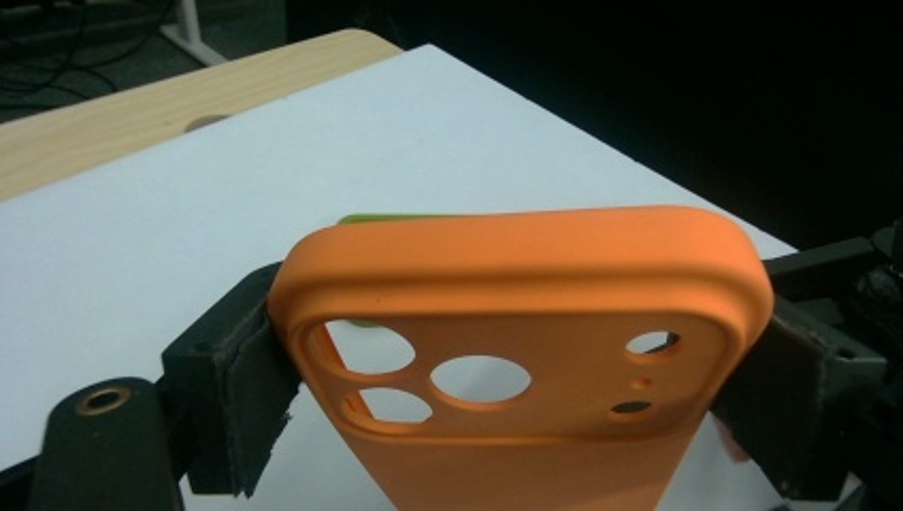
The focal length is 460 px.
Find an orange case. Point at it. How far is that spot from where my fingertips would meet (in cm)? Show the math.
Where the fingertips would meet: at (490, 286), depth ≈ 11.4 cm
Orange case: at (535, 290), depth ≈ 6.1 cm
Forward = object depth - fingertip depth = 6.1 - 11.4 = -5.3 cm
Right of the fingertips ≈ 0.2 cm
Down from the fingertips ≈ -0.3 cm
Straight-line distance = √(forward² + right² + down²) = √((-5.3)² + 0.2² + (-0.3)²) = 5.3 cm
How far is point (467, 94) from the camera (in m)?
0.442
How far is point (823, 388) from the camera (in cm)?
6.3
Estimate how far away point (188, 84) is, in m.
0.391
